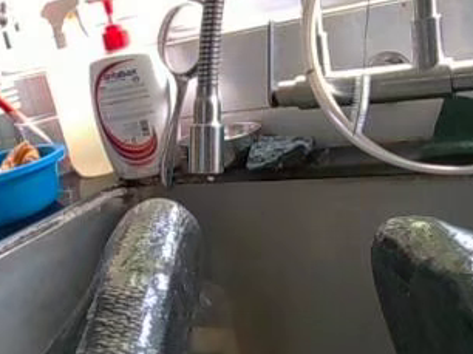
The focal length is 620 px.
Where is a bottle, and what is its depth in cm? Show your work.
Position in the image: (130, 81)
Edge pixels: (90, 88), (170, 88)
Span in pixels = 170 - 90 = 80 px
Actual span: about 8.7 cm
Depth = focal length * actual span / span in pixels = 620 * 8.7 / 80 = 67.4 cm
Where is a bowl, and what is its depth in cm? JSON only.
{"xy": [6, 197], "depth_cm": 57.7}
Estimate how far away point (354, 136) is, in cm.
49.7
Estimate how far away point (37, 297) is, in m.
0.57
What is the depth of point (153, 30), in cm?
64.9
